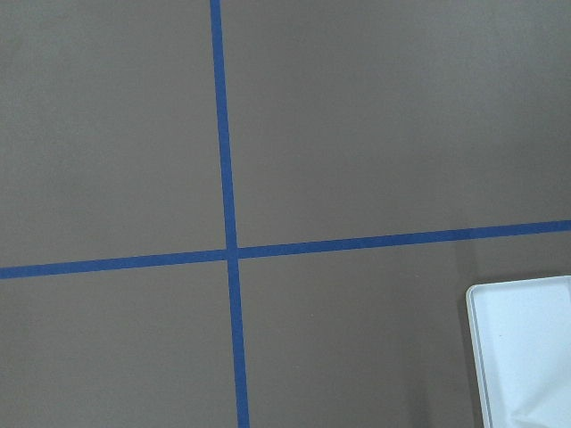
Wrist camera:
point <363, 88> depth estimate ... 41 centimeters
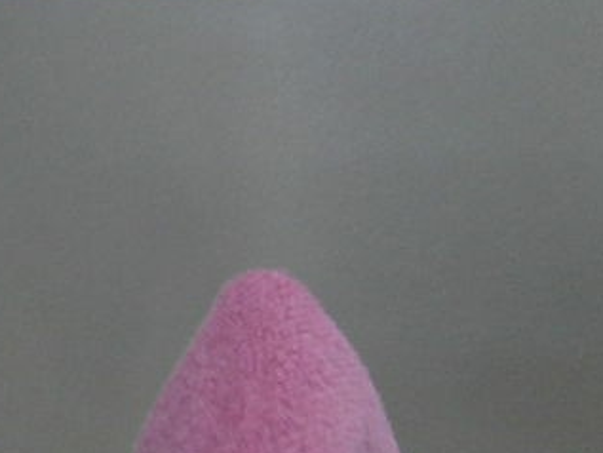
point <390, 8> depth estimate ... 38 centimeters
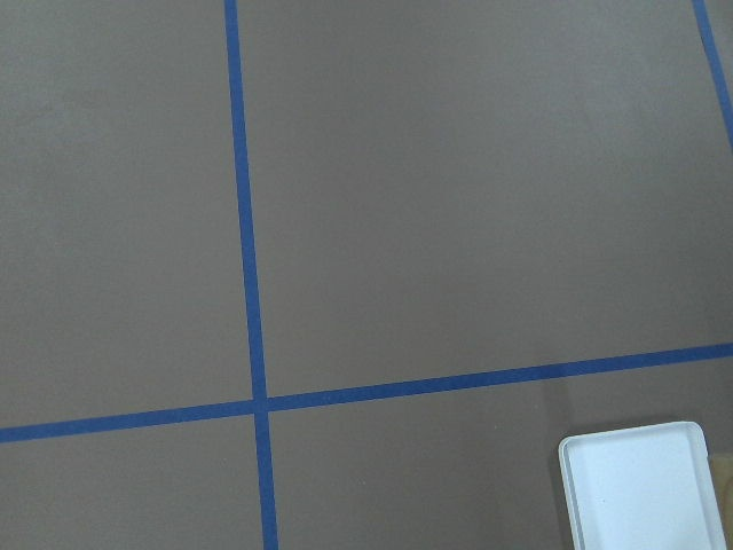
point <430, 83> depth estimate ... 44 centimeters
